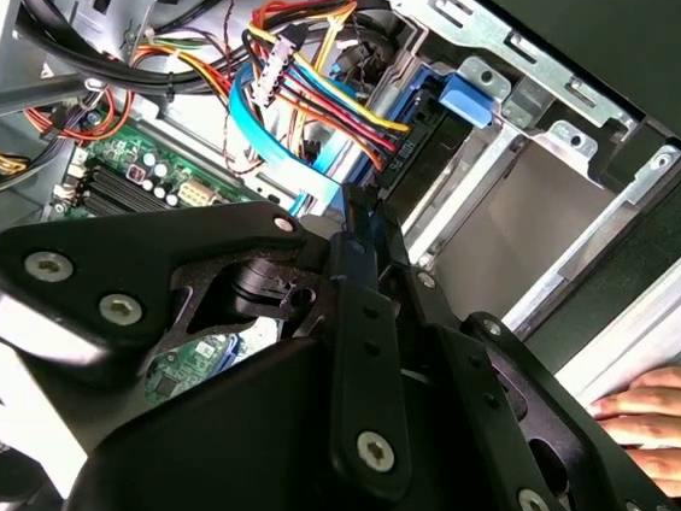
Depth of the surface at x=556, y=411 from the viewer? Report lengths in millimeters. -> Somewhere near 100 millimeters.
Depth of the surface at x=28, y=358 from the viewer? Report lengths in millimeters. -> Somewhere near 66 millimeters.
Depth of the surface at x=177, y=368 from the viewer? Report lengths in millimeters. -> Somewhere near 388 millimeters.
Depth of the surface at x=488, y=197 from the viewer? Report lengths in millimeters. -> Somewhere near 314 millimeters.
